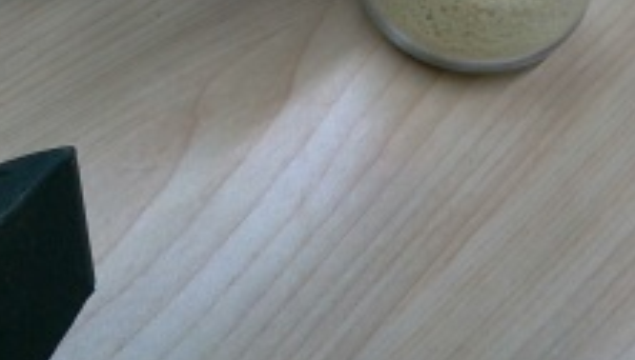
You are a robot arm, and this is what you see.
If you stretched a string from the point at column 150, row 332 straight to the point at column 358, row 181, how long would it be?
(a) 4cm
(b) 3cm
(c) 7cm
a
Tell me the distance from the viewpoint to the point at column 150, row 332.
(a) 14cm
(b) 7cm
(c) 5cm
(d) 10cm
d
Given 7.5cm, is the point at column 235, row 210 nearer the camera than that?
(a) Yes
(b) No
b
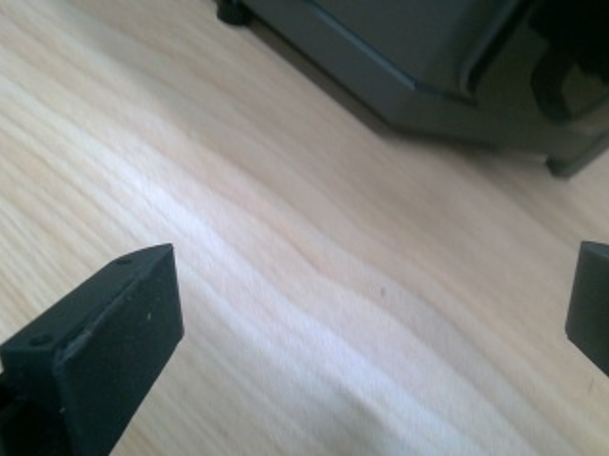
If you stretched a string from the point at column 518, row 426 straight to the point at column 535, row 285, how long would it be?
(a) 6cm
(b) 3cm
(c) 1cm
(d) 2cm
a
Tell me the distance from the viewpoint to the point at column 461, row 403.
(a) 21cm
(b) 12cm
b
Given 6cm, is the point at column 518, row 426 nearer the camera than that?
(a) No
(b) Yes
a
